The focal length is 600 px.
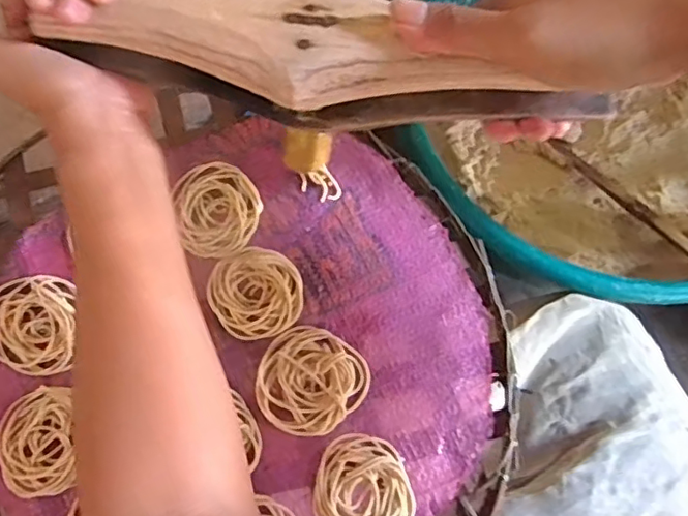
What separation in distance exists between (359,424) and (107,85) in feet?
0.85

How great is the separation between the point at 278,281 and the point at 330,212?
68mm

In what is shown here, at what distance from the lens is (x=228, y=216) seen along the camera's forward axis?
0.43m

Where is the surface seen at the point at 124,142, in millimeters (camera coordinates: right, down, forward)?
(-124, -65, 326)

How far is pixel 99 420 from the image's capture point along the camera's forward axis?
0.26 meters

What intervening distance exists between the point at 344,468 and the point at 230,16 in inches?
10.74

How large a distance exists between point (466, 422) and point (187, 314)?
0.20 metres

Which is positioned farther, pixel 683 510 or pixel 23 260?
pixel 683 510

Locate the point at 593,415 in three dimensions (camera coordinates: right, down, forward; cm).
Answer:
(19.0, 12.5, 49.9)

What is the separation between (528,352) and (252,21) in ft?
1.14

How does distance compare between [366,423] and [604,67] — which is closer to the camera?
[604,67]

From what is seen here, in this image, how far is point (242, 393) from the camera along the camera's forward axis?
1.277 feet

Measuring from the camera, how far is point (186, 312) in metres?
0.31

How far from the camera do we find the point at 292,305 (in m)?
0.41

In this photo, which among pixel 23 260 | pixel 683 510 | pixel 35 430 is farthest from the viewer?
pixel 683 510

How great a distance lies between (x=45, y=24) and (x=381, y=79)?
180mm

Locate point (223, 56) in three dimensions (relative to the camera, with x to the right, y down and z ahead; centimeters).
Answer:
(-6.3, -10.2, 30.5)

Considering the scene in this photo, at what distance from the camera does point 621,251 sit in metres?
0.64

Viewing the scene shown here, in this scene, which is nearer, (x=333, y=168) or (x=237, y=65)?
(x=237, y=65)

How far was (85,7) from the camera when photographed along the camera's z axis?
0.30 metres

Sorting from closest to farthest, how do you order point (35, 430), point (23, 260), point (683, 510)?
1. point (35, 430)
2. point (23, 260)
3. point (683, 510)

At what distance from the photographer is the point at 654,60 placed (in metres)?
0.27

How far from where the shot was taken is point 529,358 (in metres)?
0.52
